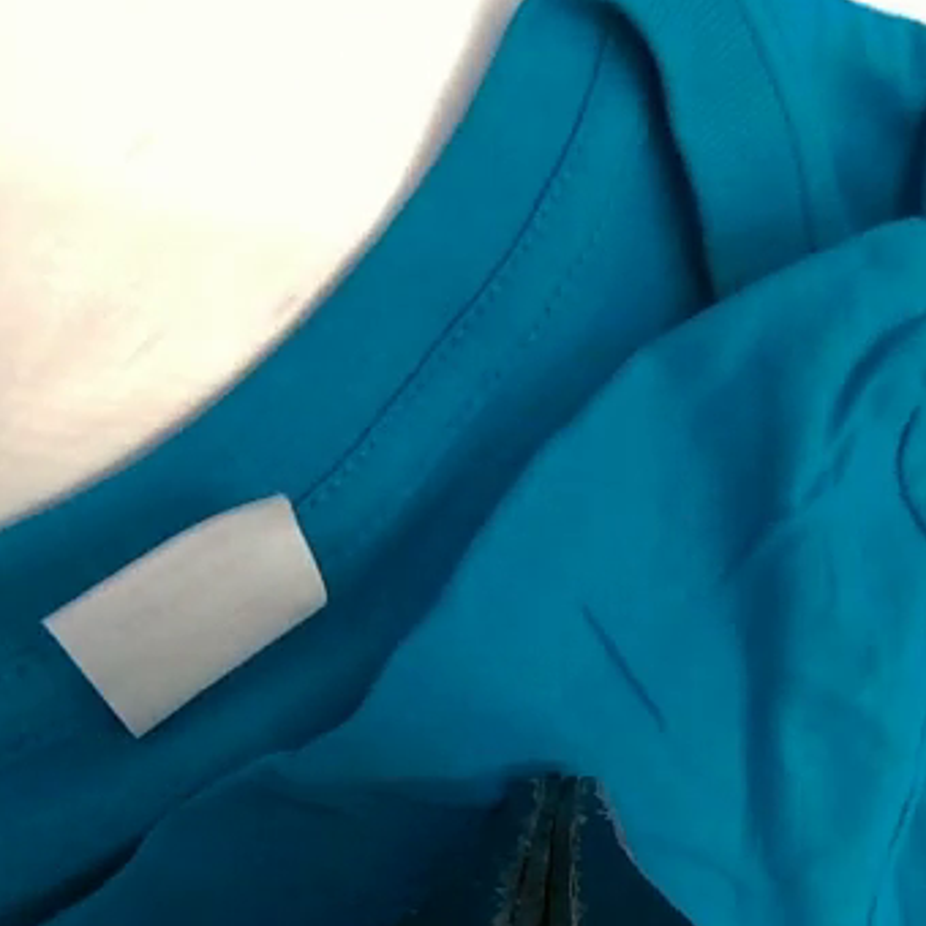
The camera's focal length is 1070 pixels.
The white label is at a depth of 0.12 metres.
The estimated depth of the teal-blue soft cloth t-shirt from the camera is 0.15 metres.
